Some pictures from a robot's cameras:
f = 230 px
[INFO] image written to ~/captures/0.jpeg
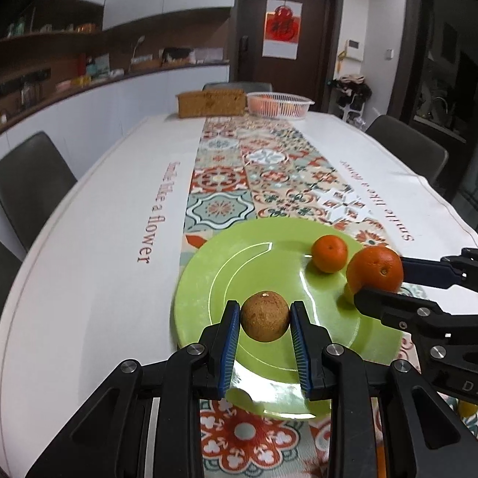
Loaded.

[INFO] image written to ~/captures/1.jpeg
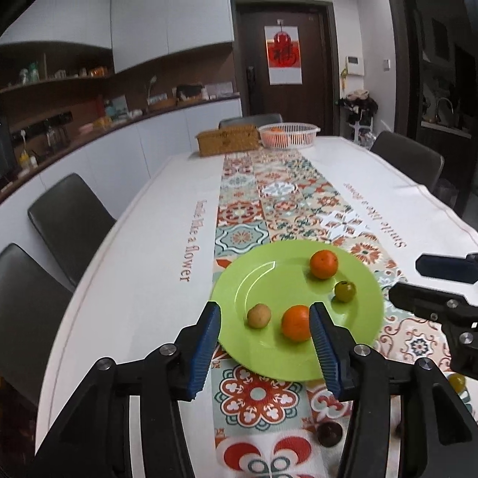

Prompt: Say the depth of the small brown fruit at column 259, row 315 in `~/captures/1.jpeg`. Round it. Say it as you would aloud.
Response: twenty-five centimetres

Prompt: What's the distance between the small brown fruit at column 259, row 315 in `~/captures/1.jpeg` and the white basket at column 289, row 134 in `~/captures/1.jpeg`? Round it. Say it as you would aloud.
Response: seventy-seven centimetres

